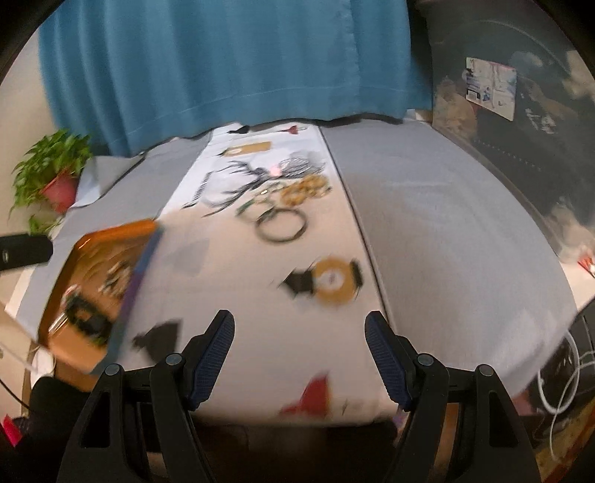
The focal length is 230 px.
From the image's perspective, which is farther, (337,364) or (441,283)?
(441,283)

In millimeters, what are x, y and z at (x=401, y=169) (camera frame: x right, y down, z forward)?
(184, -145, 359)

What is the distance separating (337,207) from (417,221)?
0.109 m

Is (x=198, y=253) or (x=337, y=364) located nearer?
(x=337, y=364)

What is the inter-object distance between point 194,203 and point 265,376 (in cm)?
29.8

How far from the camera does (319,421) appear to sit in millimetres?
137

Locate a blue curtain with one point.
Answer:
[223, 67]

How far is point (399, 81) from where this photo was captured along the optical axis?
1.418 feet

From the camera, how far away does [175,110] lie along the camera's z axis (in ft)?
1.716

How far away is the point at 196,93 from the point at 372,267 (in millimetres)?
652

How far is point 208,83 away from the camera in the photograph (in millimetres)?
490

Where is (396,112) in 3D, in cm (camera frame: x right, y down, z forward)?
(27.3, -38.9, 51.0)

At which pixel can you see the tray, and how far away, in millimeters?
[112,242], 315 millimeters

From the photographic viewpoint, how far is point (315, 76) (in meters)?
0.437

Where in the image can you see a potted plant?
(60,178)

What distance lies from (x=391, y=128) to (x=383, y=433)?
648mm

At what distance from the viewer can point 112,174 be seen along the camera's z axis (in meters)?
0.494

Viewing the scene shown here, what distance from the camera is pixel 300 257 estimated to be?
24.8cm

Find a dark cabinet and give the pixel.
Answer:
[521,130]

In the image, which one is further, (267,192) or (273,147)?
(273,147)

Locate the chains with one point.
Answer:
(303, 190)

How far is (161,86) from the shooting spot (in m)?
0.471
